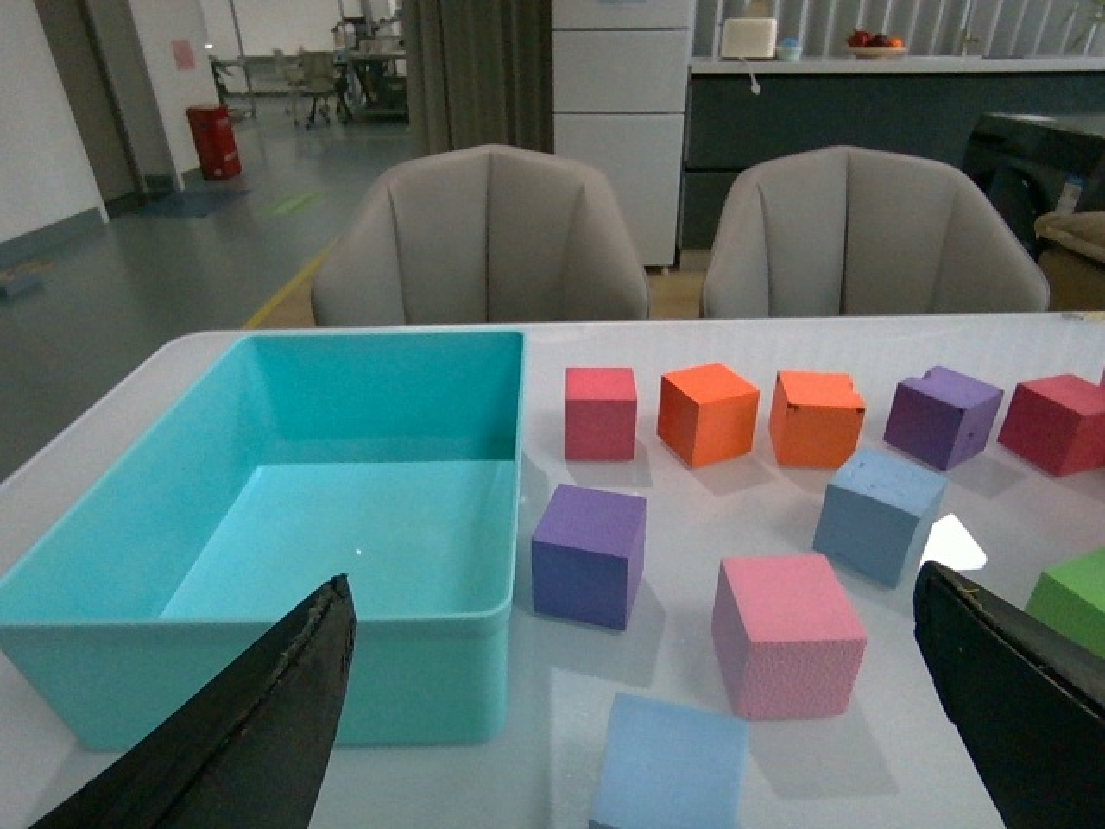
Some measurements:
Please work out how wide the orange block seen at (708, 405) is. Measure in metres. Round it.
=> My estimate is 0.08 m.
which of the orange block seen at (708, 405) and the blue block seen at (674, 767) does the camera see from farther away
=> The orange block lies farther out.
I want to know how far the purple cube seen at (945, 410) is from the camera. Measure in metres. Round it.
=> About 0.55 m.
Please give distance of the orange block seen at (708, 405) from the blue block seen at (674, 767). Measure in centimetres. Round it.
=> I get 32 cm.
